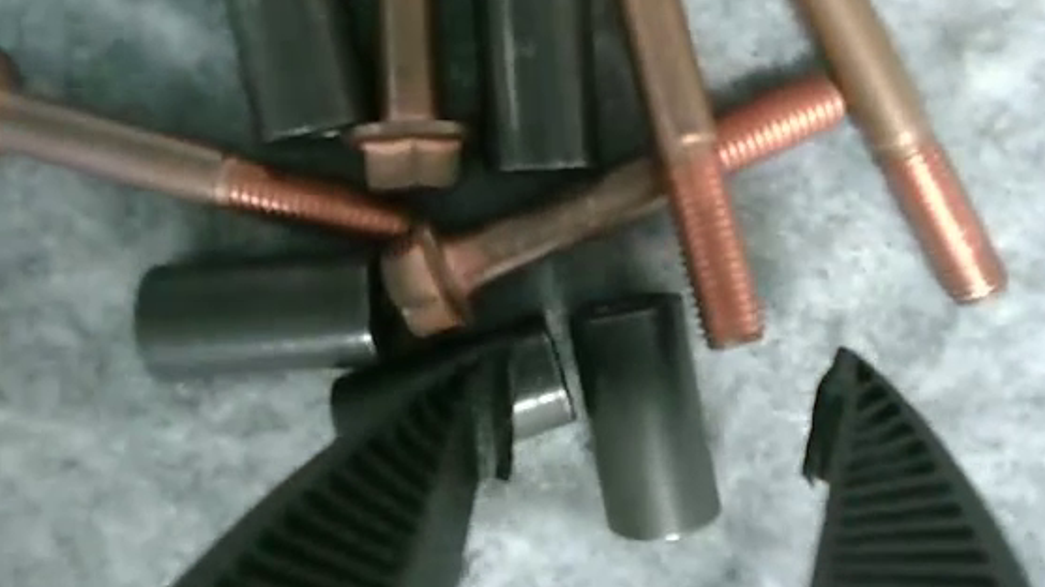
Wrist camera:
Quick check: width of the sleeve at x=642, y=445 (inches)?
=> Looks like 0.7 in.
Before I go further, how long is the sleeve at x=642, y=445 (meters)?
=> It's about 0.036 m long.
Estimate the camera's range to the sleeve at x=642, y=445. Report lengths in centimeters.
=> 12.4 cm from the camera.
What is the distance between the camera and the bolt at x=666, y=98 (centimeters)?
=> 11.8 cm, roughly.
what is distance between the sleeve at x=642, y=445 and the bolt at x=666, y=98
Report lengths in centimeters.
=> About 5.1 cm, straight-line.
